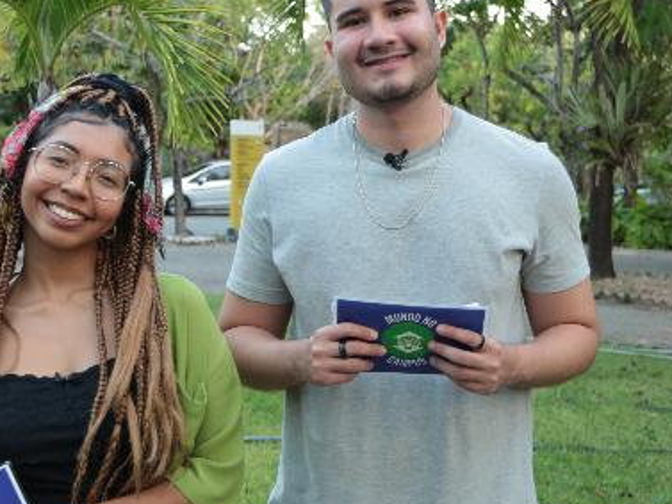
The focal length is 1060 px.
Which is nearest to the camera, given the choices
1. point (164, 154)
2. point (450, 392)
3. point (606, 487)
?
point (450, 392)

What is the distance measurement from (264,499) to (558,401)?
10.1ft

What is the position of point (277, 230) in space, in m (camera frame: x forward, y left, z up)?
(2.12, 0.12, 0.04)

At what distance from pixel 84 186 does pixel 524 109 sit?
34.1 meters

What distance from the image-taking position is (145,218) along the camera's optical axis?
2168mm

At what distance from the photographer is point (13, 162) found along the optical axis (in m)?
2.13

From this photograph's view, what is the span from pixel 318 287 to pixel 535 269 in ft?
1.45

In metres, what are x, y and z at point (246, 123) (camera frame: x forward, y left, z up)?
(11.88, 1.00, 1.43)

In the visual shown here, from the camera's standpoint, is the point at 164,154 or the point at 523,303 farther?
the point at 164,154

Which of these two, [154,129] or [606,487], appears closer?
[154,129]

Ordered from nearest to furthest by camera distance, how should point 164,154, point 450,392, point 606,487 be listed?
1. point 450,392
2. point 606,487
3. point 164,154

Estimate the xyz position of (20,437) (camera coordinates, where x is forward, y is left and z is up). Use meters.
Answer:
(1.98, 0.60, -0.35)

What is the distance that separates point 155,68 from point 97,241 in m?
15.4

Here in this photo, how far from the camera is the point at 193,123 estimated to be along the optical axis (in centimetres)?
815

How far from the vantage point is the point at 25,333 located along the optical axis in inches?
83.4

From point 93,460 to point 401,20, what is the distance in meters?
1.03

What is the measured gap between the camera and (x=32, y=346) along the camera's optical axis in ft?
6.90

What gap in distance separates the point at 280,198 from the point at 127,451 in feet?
1.90

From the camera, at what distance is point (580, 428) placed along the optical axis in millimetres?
6915

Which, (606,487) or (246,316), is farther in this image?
(606,487)

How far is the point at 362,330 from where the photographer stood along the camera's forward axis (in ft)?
6.17

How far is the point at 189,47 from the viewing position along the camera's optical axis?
7931mm

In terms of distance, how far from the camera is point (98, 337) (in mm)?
2107
